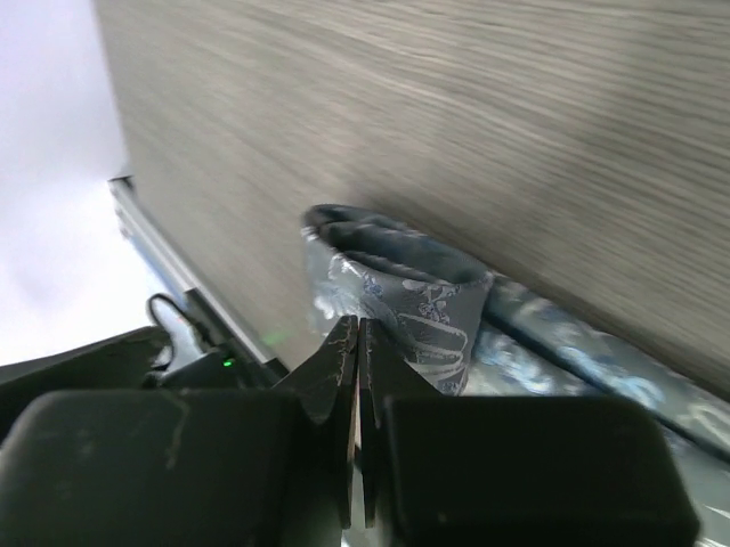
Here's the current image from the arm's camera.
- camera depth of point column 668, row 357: 5 in
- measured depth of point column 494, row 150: 5 in
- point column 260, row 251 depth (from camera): 12 in
